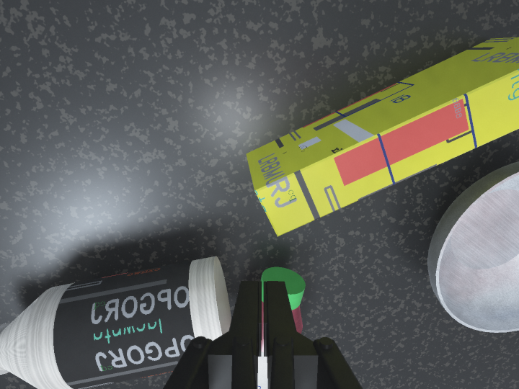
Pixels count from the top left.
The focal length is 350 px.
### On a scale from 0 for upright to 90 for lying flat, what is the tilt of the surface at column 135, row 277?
approx. 5°

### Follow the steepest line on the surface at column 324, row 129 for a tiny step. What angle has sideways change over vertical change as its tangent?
approx. 0°

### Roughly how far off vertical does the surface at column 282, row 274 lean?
approx. 0°

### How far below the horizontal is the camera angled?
approx. 67°

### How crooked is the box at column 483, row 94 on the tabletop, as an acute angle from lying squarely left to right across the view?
approx. 24°

